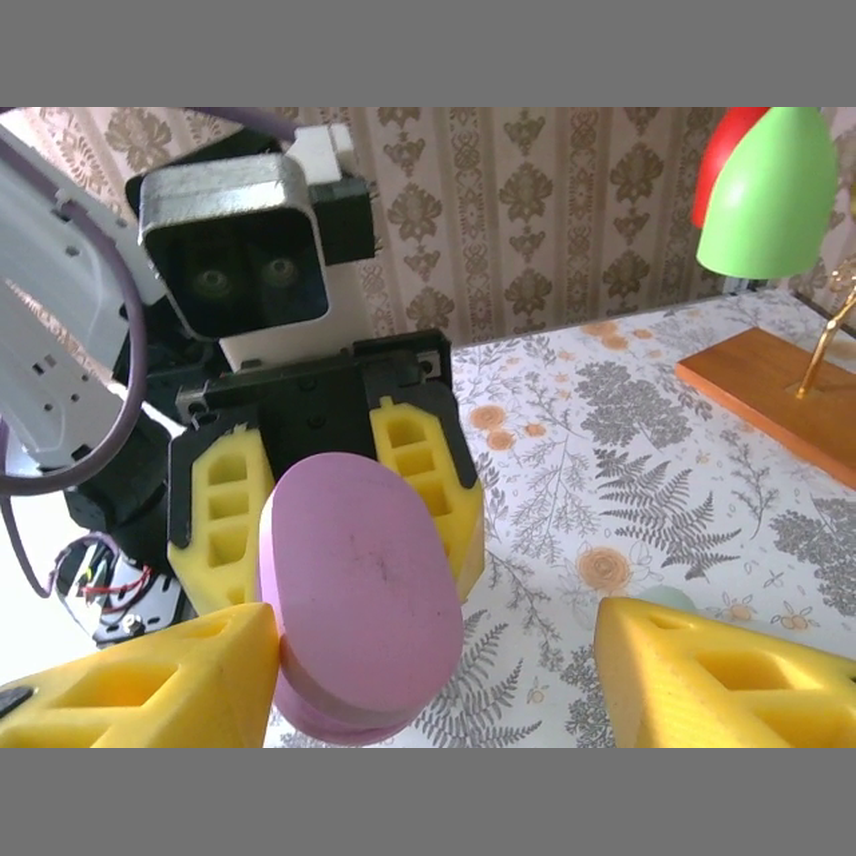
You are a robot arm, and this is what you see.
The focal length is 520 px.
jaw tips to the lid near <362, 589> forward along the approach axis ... 11 millimeters.
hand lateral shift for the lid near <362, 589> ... 15 millimeters to the left.
